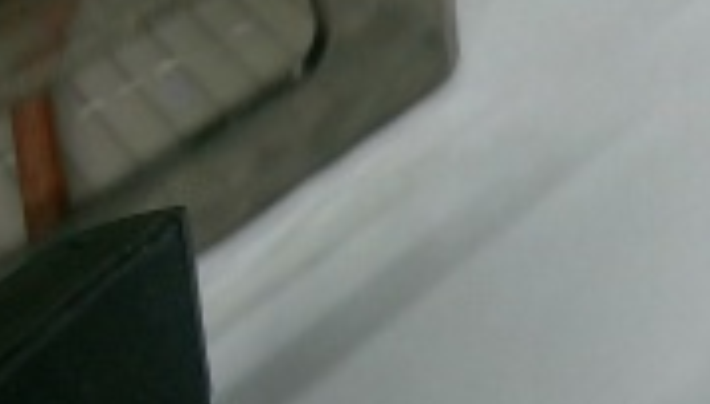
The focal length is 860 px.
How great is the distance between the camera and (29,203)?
0.613 feet

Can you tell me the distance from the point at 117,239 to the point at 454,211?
0.102 meters

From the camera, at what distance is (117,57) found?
21.1 centimetres

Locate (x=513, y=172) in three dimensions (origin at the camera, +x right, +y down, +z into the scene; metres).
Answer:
(0.034, -0.006, 0.182)

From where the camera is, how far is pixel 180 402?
0.089 metres

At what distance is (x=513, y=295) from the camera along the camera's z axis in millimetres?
167

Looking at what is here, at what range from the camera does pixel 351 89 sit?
173 mm

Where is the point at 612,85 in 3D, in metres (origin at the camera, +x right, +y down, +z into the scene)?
(0.058, -0.027, 0.189)

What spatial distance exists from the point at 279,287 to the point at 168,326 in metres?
0.089

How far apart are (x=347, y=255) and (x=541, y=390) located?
1.88 inches

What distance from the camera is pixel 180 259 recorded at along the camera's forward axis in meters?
0.089

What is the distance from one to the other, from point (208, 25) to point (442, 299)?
89 mm

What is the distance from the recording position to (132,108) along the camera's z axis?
203 mm

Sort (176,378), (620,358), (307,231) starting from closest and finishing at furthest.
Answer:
(176,378) → (620,358) → (307,231)

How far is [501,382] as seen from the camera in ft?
0.521

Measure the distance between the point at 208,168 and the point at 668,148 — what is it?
3.70 inches

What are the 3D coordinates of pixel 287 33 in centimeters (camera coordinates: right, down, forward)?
(-1.4, -3.9, 20.7)

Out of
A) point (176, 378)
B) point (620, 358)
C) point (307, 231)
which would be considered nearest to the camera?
point (176, 378)

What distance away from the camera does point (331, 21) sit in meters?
0.156

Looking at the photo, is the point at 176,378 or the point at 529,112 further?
the point at 529,112

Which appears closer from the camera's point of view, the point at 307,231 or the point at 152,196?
the point at 152,196

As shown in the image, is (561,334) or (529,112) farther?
(529,112)

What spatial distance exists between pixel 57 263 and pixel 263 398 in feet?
0.291
